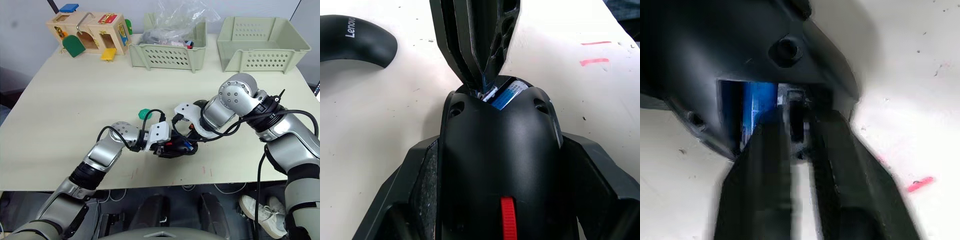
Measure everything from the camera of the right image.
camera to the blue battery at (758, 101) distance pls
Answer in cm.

9.9 cm

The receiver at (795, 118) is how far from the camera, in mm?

101 mm

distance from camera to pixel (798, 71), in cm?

9.0 cm

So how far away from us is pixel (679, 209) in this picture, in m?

0.147 m

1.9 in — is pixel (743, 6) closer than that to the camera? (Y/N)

N

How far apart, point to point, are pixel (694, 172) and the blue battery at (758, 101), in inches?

2.4 in

